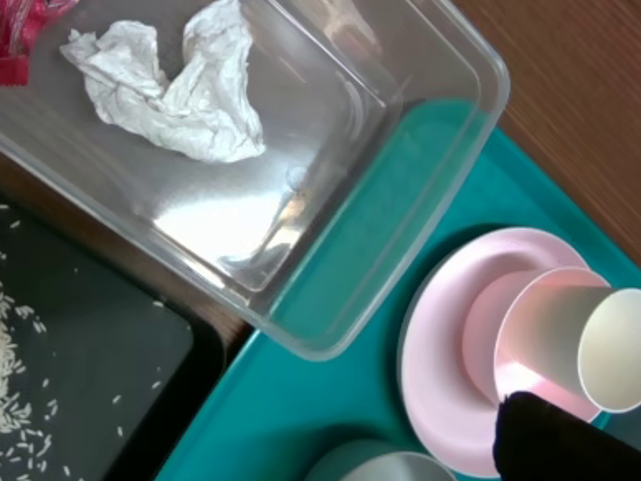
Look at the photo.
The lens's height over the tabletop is 0.331m.
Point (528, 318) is 0.058m above the tabletop.
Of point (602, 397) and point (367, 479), point (602, 397) is higher.
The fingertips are 0.242m off the tabletop.
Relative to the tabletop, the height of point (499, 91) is 0.105m.
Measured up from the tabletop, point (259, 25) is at 0.000m.
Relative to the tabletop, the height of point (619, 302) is 0.094m.
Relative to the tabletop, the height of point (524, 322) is 0.057m.
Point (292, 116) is 0.000m above the tabletop.
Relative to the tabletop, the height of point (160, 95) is 0.039m.
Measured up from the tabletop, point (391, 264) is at 0.100m.
